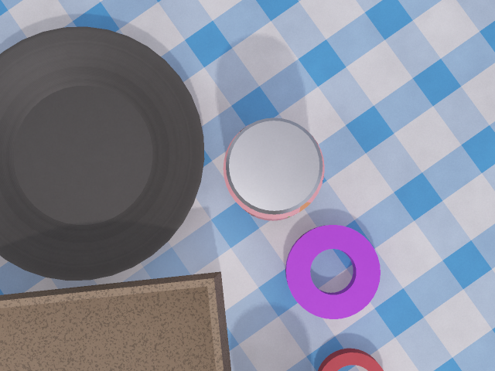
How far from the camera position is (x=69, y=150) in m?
0.553

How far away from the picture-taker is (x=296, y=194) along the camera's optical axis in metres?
0.439

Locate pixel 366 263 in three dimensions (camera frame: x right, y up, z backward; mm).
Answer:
(83, -55, -528)

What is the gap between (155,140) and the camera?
550mm

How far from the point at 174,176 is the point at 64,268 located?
0.100 m

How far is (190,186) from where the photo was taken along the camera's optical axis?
1.749 feet

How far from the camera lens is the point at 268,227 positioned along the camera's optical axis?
0.550 m

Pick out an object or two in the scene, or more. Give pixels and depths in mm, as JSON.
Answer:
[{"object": "plate", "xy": [93, 153], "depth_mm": 553}]

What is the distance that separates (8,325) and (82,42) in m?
0.211

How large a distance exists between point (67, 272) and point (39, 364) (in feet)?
0.240

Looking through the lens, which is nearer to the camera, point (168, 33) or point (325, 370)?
point (325, 370)

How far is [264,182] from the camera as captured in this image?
440mm

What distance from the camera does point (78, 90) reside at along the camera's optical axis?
1.823 ft

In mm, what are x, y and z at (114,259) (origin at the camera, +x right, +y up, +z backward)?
(-93, -52, -534)

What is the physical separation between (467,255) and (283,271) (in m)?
0.133

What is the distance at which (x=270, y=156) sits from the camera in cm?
44.1
